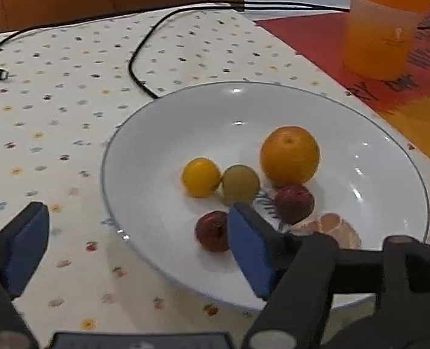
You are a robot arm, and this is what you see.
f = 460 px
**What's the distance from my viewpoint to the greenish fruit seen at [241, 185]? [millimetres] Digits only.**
287

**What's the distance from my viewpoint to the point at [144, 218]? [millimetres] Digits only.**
263

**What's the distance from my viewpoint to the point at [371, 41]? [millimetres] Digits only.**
450

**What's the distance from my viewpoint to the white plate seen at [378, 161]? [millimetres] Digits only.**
315

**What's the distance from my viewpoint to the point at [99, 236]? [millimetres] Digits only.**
271

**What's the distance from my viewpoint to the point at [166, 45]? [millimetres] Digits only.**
470

